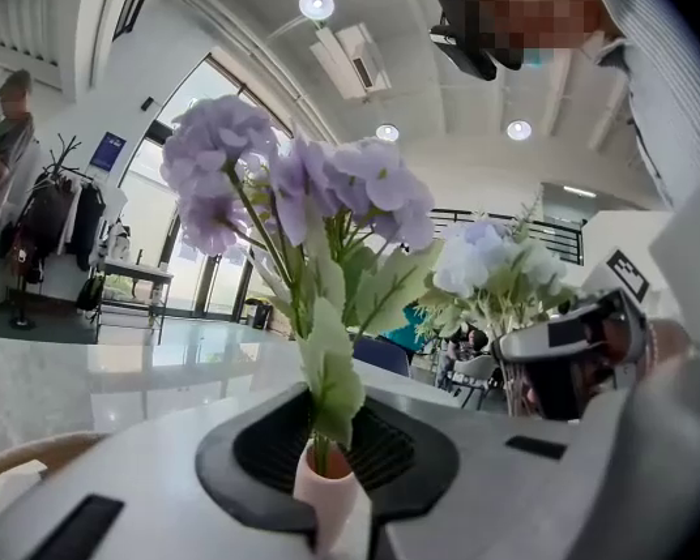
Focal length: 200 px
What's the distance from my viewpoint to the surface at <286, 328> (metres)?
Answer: 3.666 m.
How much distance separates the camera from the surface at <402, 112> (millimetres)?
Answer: 4283 mm.
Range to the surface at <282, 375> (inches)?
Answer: 19.6 in.
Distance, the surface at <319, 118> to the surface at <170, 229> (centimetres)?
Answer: 382.3 cm.
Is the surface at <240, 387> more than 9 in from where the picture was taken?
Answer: Yes.
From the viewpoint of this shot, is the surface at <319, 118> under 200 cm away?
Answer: No.
